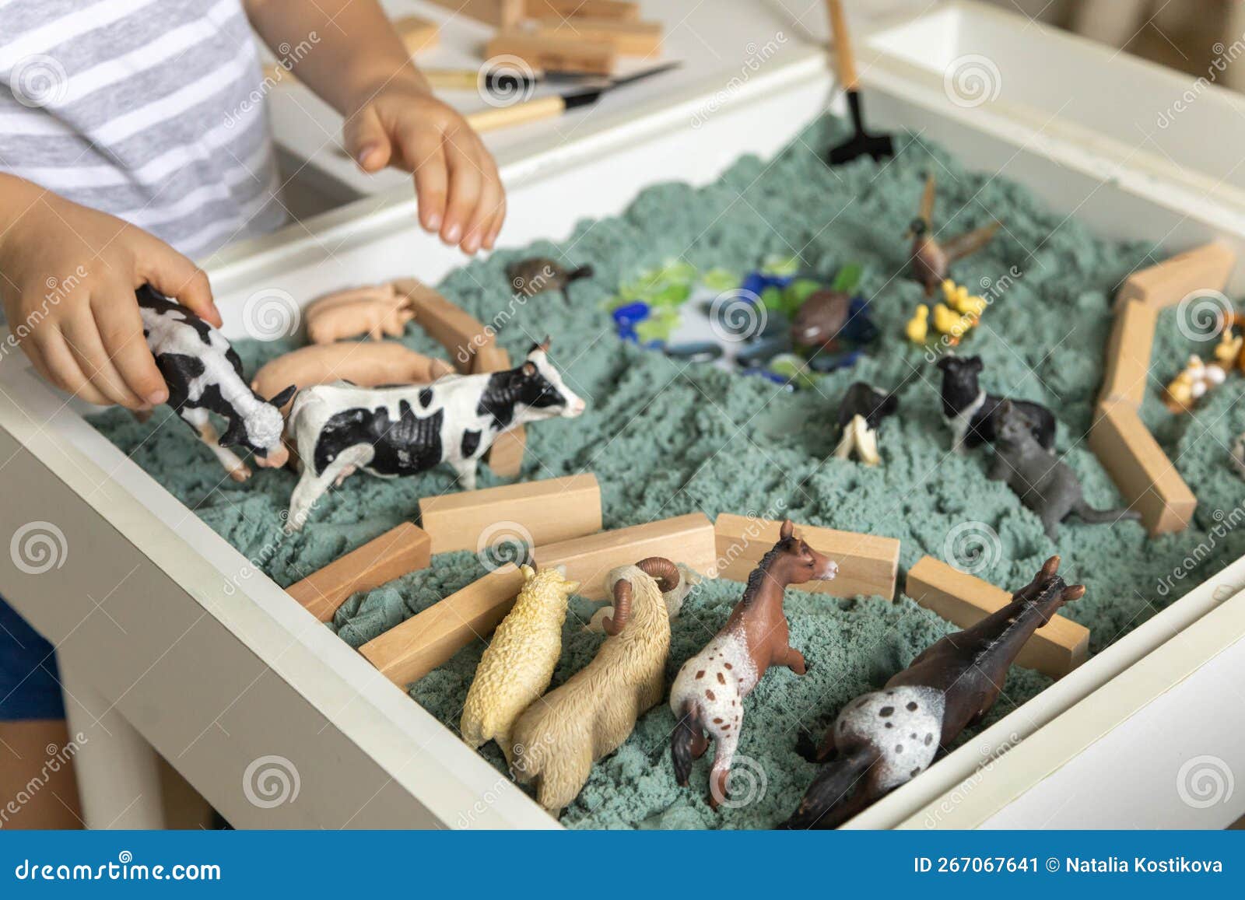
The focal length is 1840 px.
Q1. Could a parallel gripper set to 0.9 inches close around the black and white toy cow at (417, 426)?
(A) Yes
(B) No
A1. (B)

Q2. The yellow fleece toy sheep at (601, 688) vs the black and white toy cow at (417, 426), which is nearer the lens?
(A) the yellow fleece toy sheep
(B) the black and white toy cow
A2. (A)

